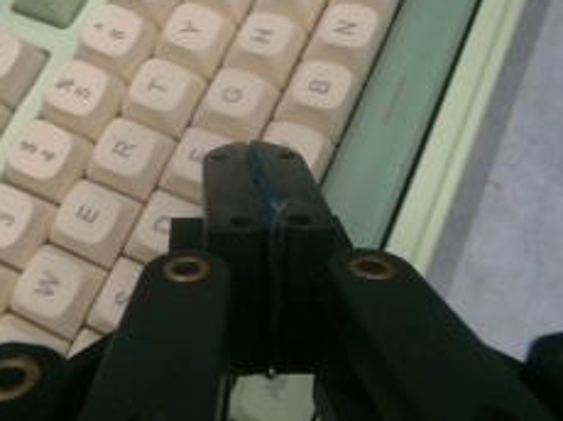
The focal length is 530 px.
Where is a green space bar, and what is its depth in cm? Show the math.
Position in the image: (370, 172)
Edge pixels: (374, 67), (440, 94)
Size in the image = √((440 − 374)² + (94 − 67)²) = 71 px
Actual size ≈ 1.7 cm
Depth = focal length × actual size ÷ size in the image = 530 × 1.7 ÷ 71 = 12.7 cm
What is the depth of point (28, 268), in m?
0.123
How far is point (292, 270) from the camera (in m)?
0.085
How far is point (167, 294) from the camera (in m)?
0.072
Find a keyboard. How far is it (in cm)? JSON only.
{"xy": [165, 45], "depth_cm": 13.9}
